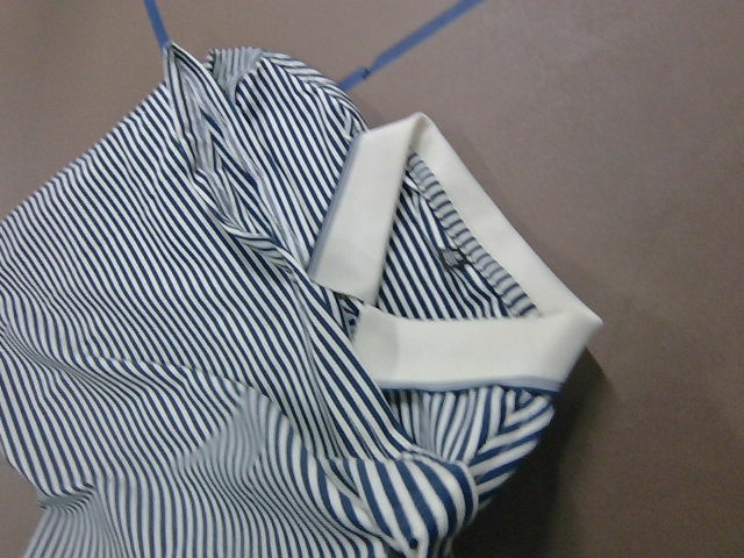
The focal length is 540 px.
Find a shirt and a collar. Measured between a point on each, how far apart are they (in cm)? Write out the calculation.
Shirt: pixel (285, 342), depth ≈ 30.9 cm
Collar: pixel (530, 353), depth ≈ 24.7 cm
Gap in the image plane ≈ 12.3 cm
Depth gap = 30.9 − 24.7 = 6.2 cm
Total distance = √(gap in the image plane² + depth gap²) = √(12.3² + 6.2²) = 13.8 cm
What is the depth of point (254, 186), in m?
0.341
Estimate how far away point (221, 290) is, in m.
0.339
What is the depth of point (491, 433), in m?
0.255
